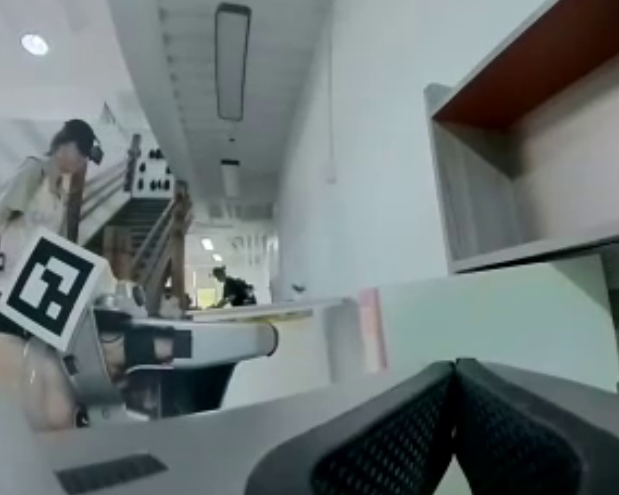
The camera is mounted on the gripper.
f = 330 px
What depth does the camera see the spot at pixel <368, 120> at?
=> 1.066 m from the camera.
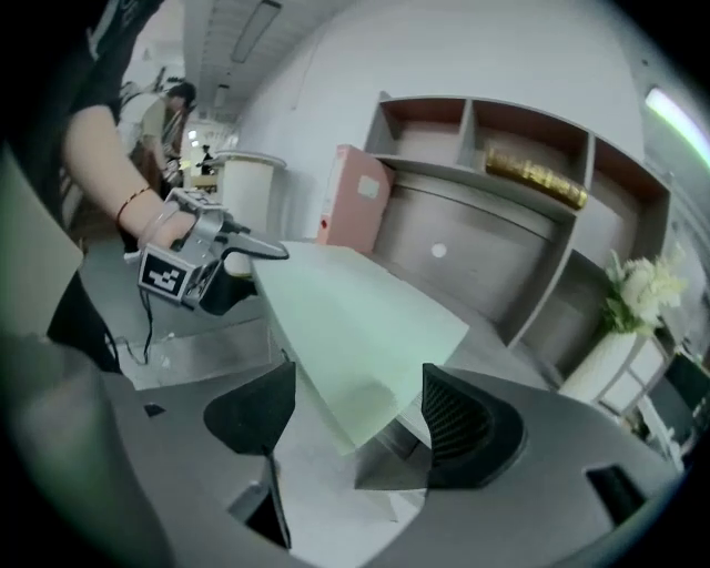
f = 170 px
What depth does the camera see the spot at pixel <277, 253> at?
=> 0.227 m from the camera.
